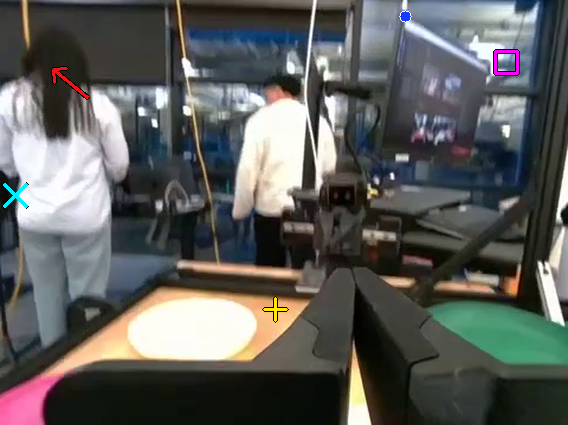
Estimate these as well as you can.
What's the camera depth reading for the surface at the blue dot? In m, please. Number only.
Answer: 0.91
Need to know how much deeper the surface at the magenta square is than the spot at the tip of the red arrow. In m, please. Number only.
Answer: 1.79
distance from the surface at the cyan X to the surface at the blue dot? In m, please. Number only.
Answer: 2.19
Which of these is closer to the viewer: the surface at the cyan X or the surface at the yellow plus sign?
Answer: surface at the yellow plus sign
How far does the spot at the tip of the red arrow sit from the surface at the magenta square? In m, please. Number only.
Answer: 3.43
